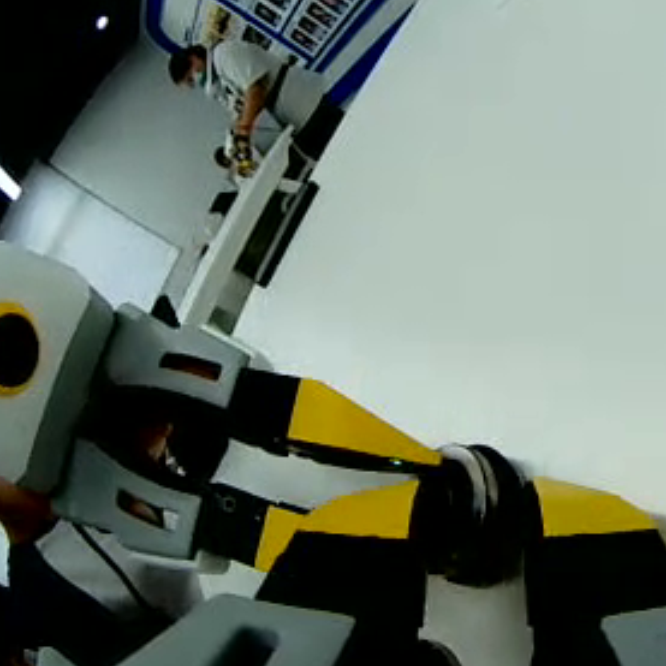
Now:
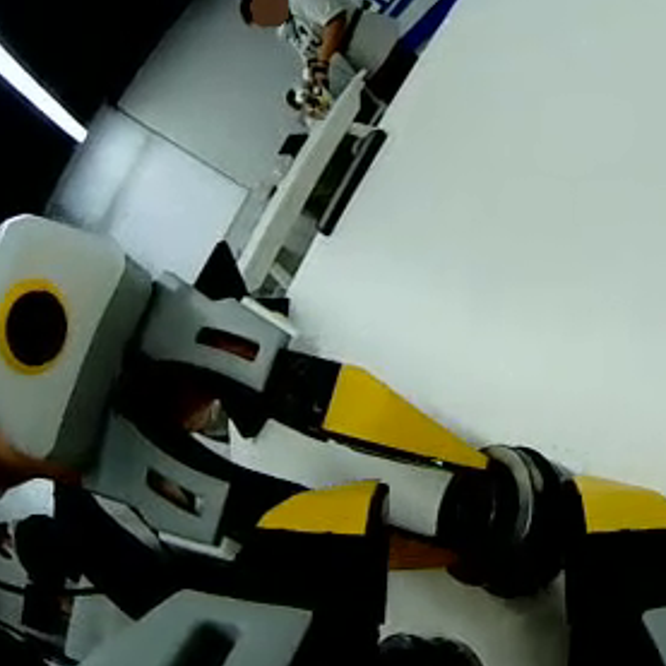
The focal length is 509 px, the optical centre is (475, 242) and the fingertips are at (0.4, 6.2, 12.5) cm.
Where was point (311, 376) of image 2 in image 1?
[271, 392]
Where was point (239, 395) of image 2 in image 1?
[203, 414]
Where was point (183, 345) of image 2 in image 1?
[148, 369]
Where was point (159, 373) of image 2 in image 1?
[124, 399]
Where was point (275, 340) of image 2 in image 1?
[236, 360]
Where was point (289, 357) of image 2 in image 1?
[251, 374]
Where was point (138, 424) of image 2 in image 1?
[105, 448]
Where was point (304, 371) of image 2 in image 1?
[264, 388]
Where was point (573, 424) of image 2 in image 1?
[525, 429]
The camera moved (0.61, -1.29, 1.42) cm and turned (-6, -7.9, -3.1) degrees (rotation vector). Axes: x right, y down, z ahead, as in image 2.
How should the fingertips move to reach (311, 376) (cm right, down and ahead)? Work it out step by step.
Match in image 1: (271, 392)
Lens distortion: noticeable, but triangulation still works here
With the camera's turn undone = (271, 392) rotated by (6, 7.9, 3.1) degrees = (347, 322)
Parallax in y = 322 - 376 = -54 px
Pixels from centre = 322 - 242 = 80 px
Depth = (focal length * move down - pixels from centre * move ahead) / parallax = (509 * (-1.29) - 80 * 1.42) / (-54) = (-656.61 - 113.6) / (-54) = -770.21 / (-54) = 14.3 cm
Right of the camera ≈ -4.9 cm
Down from the camera ≈ 4.0 cm
From the fingertips = (right, down, depth) - fingertips = (-4.9, 4.0, 14.3) - (0.4, 6.2, 12.5) = (-5.3, -2.2, 1.8) cm
Would closing now pinch that exact spot? no
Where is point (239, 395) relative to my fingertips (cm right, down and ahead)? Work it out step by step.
Match in image 1: (203, 414)
Lens distortion: noticeable, but triangulation still works here
With the camera's turn undone = (203, 414) rotated by (6, 7.9, 3.1) degrees = (287, 336)
Parallax in y = 336 - 395 = -59 px
Pixels from centre = 336 - 242 = 94 px
Depth = (focal length * move down - pixels from centre * move ahead) / parallax = (509 * (-1.29) - 94 * 1.42) / (-59) = (-656.61 - 133.48) / (-59) = -790.09 / (-59) = 13.4 cm
Right of the camera ≈ -7.0 cm
Down from the camera ≈ 4.5 cm
From the fingertips = (right, down, depth) - fingertips = (-7.0, 4.5, 13.4) - (0.4, 6.2, 12.5) = (-7.4, -1.7, 0.9) cm
Would closing now pinch that exact spot? no
